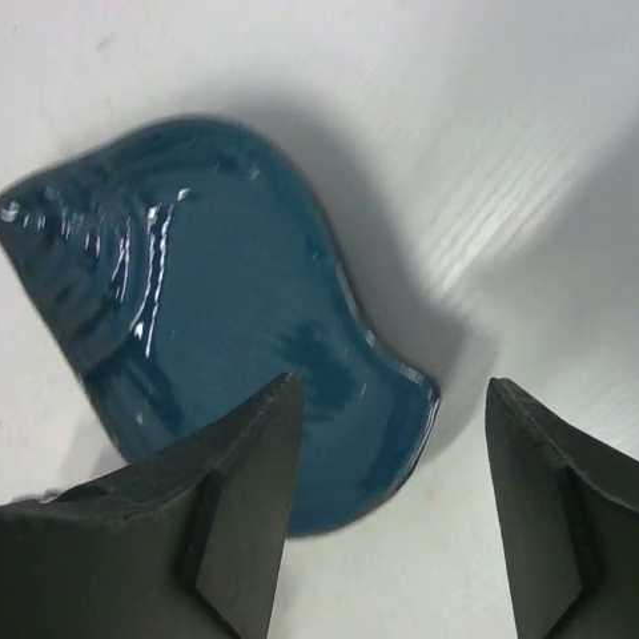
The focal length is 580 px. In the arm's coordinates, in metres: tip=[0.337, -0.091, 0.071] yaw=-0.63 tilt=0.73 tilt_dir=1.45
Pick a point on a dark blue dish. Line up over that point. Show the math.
Dark blue dish: at (163, 236)
Where the gripper would land: (469, 326)
Gap right in the picture ≈ -0.123 m
Gap up in the picture ≈ 0.029 m
Picture right, in the arm's axes = (cos(yaw), sin(yaw)) = (cos(-0.63), sin(-0.63)) = (0.808, -0.589)
Picture up, in the arm's axes = (-sin(yaw), cos(yaw)) = (0.589, 0.808)
Move = gap right × picture right + gap up × picture up = -0.123 × (0.808, -0.589) + 0.029 × (0.589, 0.808) = (-0.082, 0.096) m
New position = tip + move = (0.337, -0.091) + (-0.082, 0.096) = (0.255, 0.005) m
Distance to move = √((-0.082)² + 0.096²) = 0.126 m
Lined up before the move (within 0.02 m)? 0.126 ≥ 0.02, so no
